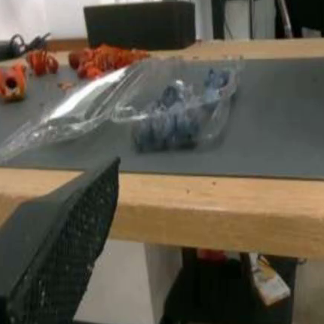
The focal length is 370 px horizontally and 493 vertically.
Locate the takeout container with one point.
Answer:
(178, 103)

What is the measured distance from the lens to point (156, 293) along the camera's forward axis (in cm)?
123.3

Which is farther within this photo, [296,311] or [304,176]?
[296,311]

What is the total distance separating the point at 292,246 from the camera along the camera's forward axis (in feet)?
0.666

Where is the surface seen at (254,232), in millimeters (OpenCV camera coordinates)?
(54, 31, 210)

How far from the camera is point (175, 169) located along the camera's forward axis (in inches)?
10.69

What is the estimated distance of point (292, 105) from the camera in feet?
1.216

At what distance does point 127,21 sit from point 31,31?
36.0cm

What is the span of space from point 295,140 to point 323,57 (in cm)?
33.9

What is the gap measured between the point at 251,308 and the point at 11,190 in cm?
104.5

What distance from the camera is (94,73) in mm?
570

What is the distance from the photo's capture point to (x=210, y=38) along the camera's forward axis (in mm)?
1502

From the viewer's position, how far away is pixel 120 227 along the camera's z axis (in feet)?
0.823

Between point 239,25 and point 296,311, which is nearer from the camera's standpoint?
point 296,311

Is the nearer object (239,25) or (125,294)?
(125,294)

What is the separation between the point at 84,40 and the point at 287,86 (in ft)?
2.090

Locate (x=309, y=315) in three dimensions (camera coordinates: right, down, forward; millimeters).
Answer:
(509, 404, 1206)

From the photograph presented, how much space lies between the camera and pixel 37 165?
1.041 feet
